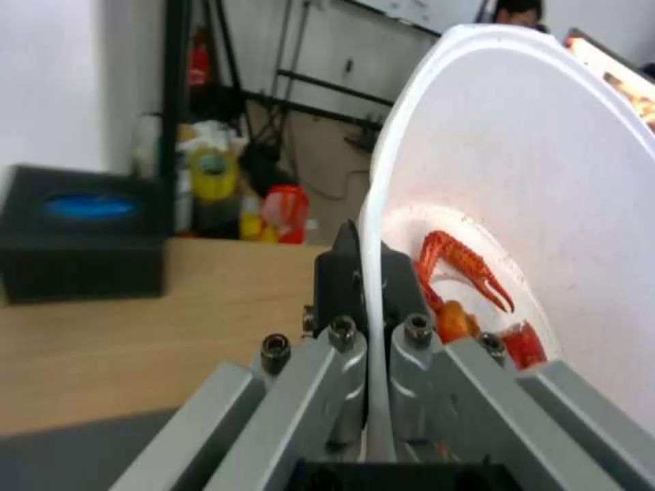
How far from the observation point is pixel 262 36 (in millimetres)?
2637

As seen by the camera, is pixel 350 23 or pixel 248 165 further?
pixel 350 23

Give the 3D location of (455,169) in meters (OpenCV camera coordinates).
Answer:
(0.082, -0.037, 0.212)

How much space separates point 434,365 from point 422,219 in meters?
0.14

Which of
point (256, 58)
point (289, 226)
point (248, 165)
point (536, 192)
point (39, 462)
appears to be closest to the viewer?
point (536, 192)

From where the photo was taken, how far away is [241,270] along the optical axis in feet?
2.09

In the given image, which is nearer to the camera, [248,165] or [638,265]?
[638,265]

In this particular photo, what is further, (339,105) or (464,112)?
(339,105)

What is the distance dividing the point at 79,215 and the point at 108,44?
23.0 centimetres

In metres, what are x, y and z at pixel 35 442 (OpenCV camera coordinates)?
(-0.337, 0.171, 0.381)

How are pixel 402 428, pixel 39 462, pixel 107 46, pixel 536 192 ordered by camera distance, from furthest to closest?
pixel 107 46 > pixel 39 462 > pixel 536 192 > pixel 402 428

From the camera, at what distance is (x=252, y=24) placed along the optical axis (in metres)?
2.57

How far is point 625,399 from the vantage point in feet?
0.63

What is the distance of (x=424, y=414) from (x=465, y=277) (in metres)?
0.14

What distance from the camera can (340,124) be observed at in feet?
9.98

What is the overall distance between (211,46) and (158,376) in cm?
225.9

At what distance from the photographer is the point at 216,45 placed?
2.37 metres

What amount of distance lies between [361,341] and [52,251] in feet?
1.60

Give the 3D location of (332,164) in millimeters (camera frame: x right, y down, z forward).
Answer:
(47, -473, 2576)

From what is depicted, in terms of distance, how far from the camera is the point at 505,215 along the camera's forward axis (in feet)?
0.74

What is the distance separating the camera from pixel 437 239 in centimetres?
21.1

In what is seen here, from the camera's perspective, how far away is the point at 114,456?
39.7cm

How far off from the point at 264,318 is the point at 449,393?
530mm
